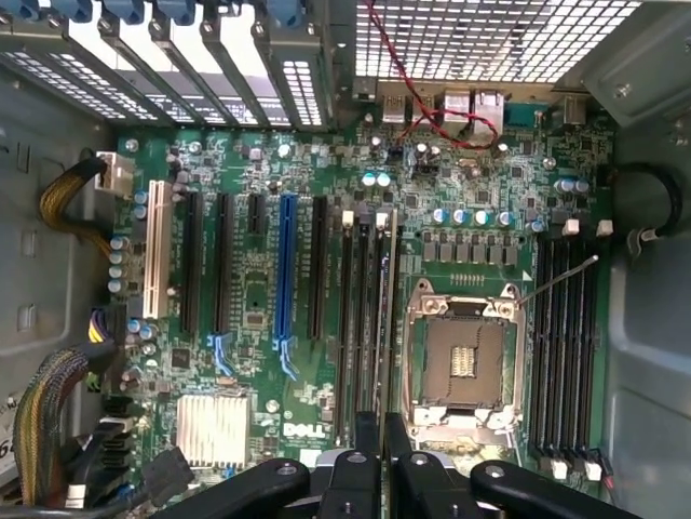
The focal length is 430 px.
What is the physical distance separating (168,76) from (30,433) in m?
0.180

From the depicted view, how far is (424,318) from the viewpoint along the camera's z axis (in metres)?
0.272

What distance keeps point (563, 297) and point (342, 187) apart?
157mm

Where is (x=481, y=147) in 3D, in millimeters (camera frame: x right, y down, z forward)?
(87, -74, 269)

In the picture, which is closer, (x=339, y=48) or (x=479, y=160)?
(x=339, y=48)

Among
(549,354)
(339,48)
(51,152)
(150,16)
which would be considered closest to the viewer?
(150,16)

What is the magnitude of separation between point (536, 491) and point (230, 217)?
0.745 ft

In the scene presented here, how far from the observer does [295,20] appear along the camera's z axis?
159 mm

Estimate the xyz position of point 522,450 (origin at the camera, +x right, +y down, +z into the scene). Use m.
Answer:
(0.115, 0.120, 0.272)

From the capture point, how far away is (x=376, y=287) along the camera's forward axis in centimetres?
27.2

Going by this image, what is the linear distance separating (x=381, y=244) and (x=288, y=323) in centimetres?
7.7

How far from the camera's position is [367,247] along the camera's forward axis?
0.271m

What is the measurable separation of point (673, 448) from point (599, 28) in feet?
0.676

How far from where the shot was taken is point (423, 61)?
21.6 centimetres

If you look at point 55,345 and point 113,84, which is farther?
point 55,345

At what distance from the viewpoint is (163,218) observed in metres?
0.264

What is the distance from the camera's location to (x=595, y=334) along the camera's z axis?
0.883 feet

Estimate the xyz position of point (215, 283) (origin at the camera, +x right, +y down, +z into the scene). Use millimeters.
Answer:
(-82, 12, 268)

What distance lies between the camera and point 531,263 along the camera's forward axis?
0.272m

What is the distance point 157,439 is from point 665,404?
301 mm

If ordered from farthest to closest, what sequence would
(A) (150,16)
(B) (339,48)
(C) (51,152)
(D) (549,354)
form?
(D) (549,354) → (C) (51,152) → (B) (339,48) → (A) (150,16)

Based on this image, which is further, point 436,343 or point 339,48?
point 436,343

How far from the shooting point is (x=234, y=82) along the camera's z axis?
0.677ft
